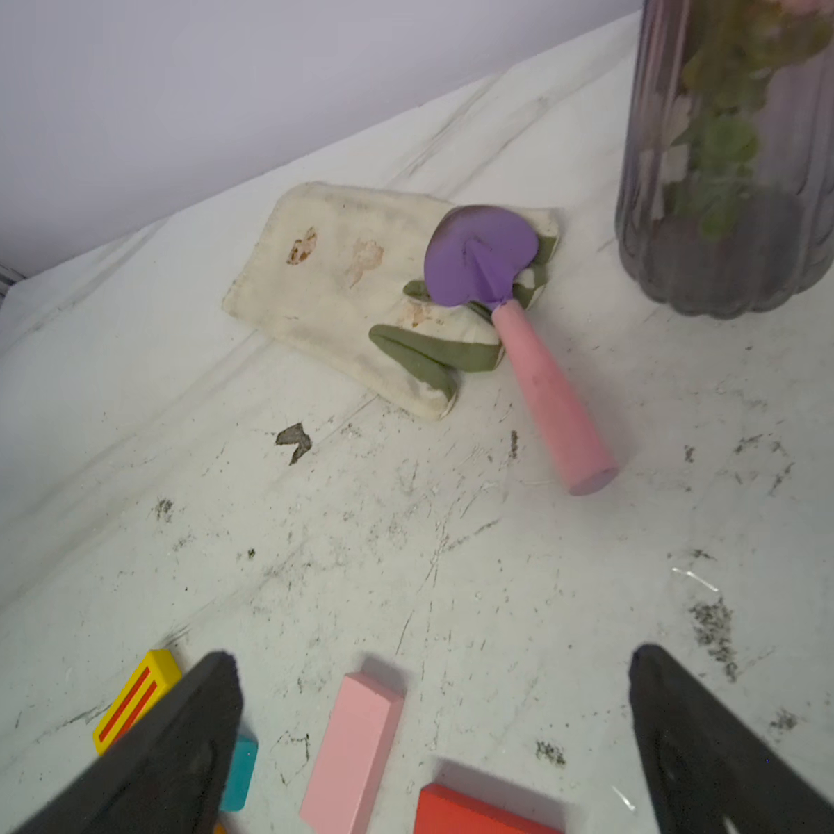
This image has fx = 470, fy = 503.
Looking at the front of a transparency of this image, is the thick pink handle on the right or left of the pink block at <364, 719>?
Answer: right
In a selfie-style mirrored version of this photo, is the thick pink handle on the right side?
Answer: no
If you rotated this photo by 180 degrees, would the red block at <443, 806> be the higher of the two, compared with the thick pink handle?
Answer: yes
